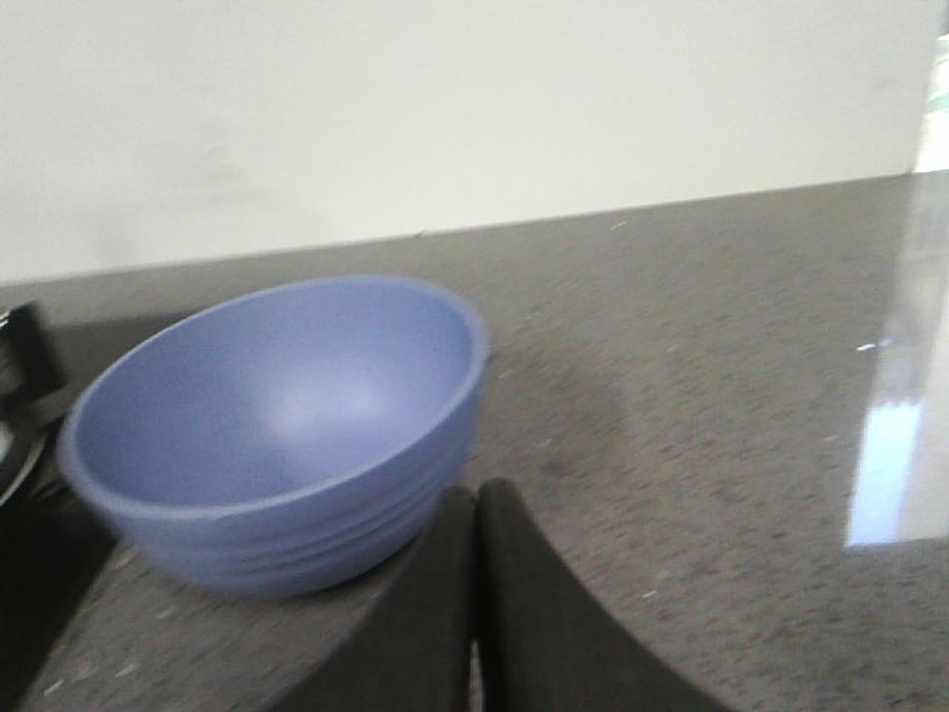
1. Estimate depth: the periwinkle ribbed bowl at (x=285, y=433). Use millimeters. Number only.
335
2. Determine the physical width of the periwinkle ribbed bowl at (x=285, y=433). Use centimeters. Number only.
12.5
